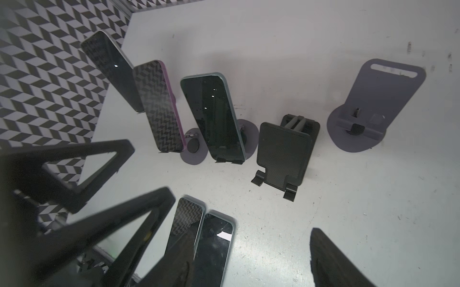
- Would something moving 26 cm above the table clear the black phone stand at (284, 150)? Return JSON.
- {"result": true}
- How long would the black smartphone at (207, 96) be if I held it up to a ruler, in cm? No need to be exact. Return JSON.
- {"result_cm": 15}
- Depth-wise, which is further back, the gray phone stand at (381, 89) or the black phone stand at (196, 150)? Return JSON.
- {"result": "black phone stand"}
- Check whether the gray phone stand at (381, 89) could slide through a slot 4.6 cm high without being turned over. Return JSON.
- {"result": false}
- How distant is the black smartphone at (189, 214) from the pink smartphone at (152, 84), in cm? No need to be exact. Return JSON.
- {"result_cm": 25}
